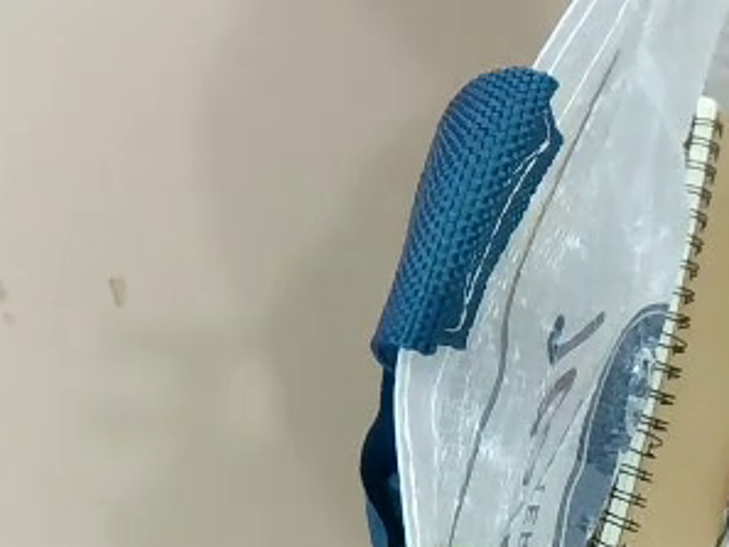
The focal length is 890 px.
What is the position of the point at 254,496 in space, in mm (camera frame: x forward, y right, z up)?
(385, -50, -98)

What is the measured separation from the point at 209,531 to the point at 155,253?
0.127m

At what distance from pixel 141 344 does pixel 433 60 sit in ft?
0.607

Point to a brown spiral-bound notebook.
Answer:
[681, 413]

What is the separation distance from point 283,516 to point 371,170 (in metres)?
0.159

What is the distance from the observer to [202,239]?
399 mm

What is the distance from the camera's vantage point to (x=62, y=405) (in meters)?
0.392

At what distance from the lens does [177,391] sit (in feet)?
1.283

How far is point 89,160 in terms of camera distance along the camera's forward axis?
40.5cm

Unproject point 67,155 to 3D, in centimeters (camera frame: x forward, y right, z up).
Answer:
(40.5, -14.0, 5.8)

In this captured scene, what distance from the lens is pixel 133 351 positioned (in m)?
0.394

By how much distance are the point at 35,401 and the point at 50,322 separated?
0.037 meters

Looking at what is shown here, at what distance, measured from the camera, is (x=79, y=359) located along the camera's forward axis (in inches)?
15.52

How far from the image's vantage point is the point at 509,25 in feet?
1.330

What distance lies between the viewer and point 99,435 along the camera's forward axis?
1.280 ft
